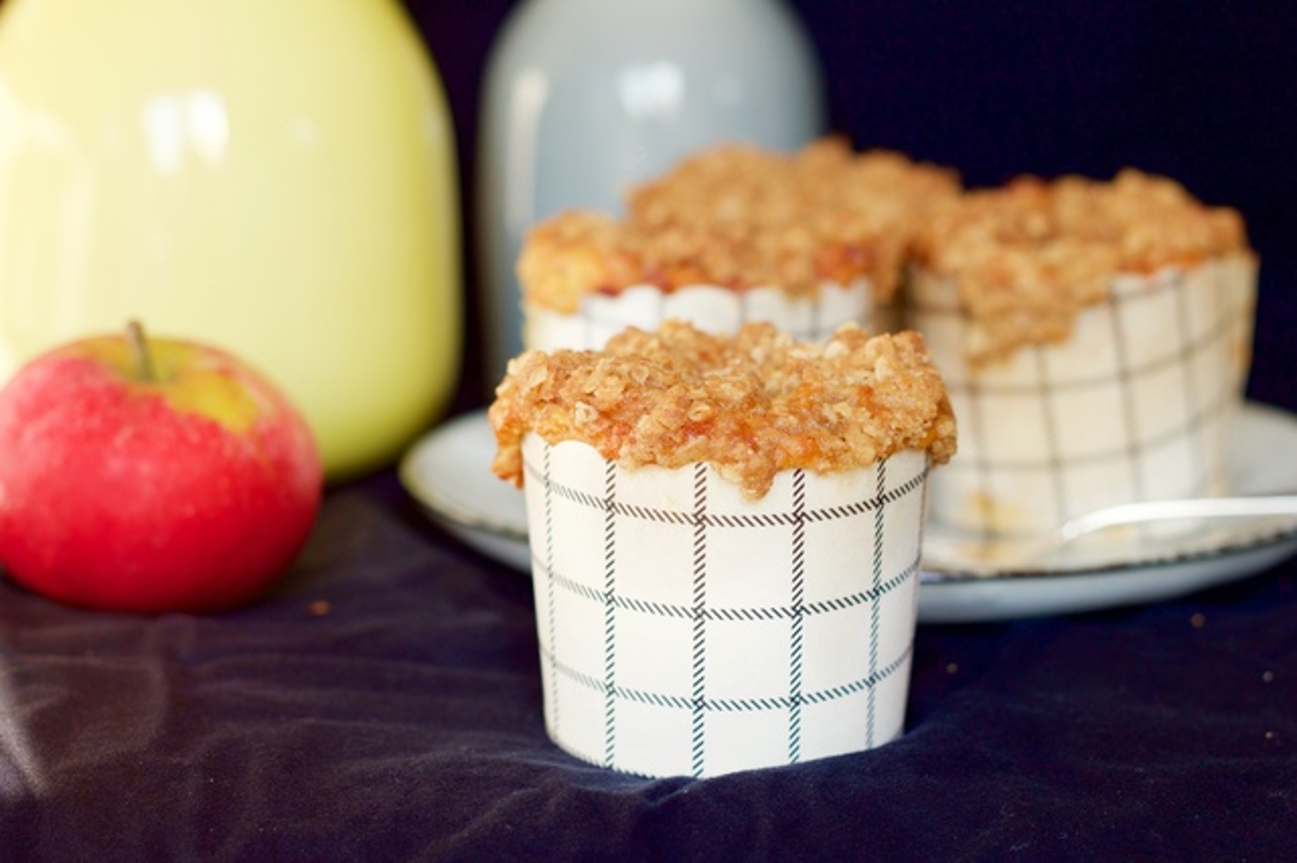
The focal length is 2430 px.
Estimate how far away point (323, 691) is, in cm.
45.5
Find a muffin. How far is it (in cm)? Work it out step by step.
Location: (724, 539)
Edge pixels: (688, 770), (756, 325)
Size in the image = sqrt((756 - 688)^2 + (770 - 325)^2) = 450 px
Physical size ≈ 7.6 cm
Distance from the camera = focal length * physical size / size in the image = 2430 * 7.6 / 450 = 41.0 cm
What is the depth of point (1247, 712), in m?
0.451
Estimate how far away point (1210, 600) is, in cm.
50.7
